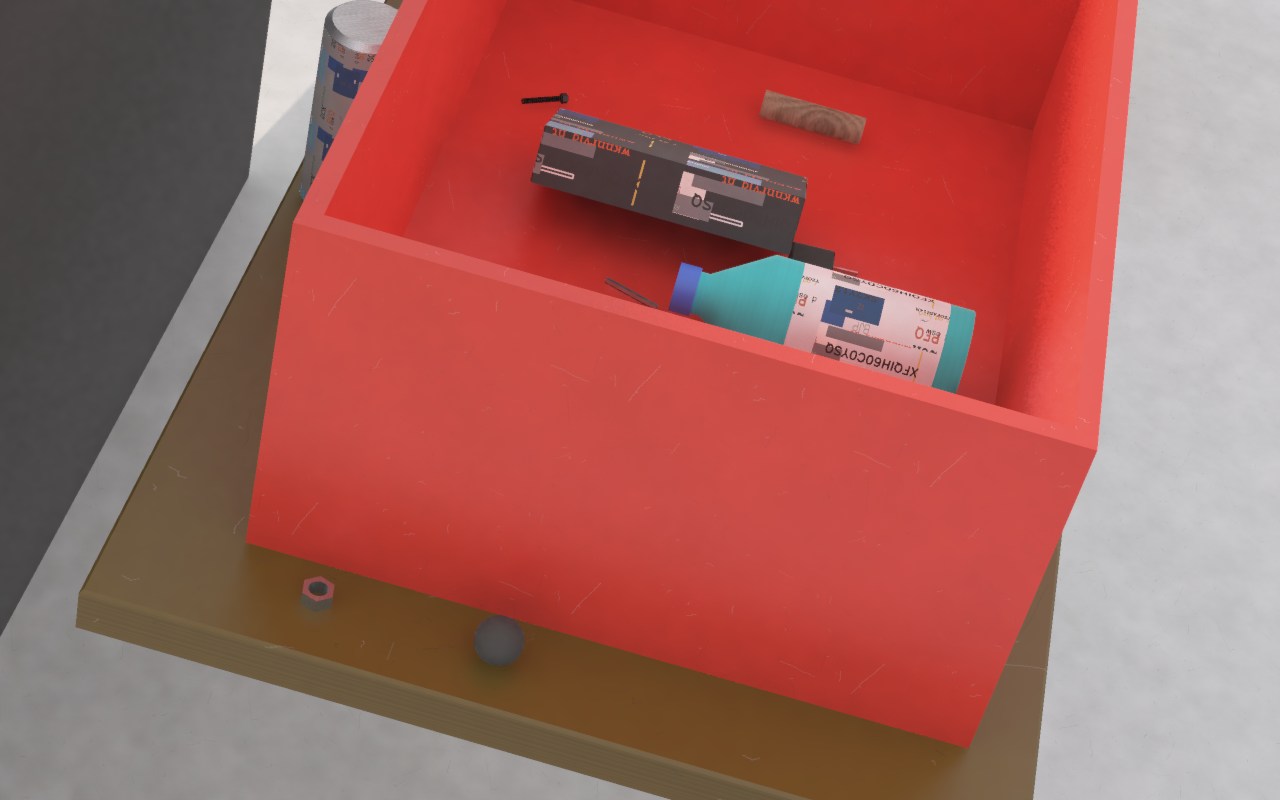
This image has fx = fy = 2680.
Given the ball located at column 499, row 640 and the box located at column 670, row 180, the farther one from the lens is the box.
Comparing how far the surface at column 597, row 124 and the surface at column 926, row 621 are from the camera, the nearer is the surface at column 926, row 621.
The distance of the bottle located at column 833, row 317 from the surface at column 656, row 270 is about 0.15 m.
As the crow flies, the ball located at column 499, row 640 to the box located at column 670, row 180 is 0.37 m.
The estimated distance from the bolt located at column 559, row 98 to the surface at column 878, row 578 is 0.54 m.
The depth gap between the surface at column 878, row 578 and the farther bolt located at column 559, row 98 is 0.42 m.
Between the bottle located at column 833, row 317 and the surface at column 871, row 140, the one lying at greater depth is the surface at column 871, row 140.
